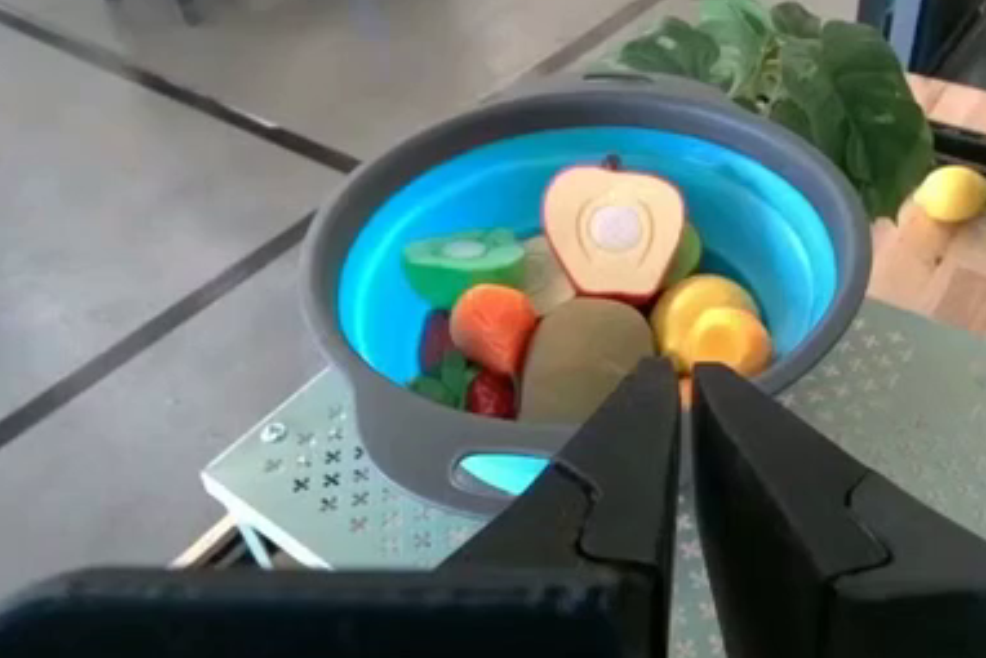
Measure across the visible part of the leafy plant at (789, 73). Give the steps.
Actual span ≈ 14.7 cm
Endpoints: (700, 20), (933, 158)
Span in the image = √((933 − 700)² + (158 − 20)²) = 271 px
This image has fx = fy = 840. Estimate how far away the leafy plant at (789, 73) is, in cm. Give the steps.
Depth = focal length × actual span / span in the image = 840 × 14.7 / 271 = 45.6 cm
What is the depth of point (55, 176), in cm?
240.1
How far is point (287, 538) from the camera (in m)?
0.30
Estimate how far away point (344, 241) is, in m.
0.32
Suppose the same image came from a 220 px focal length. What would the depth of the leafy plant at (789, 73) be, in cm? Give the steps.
Depth = focal length × actual span / span in the image = 220 × 14.7 / 271 = 11.9 cm
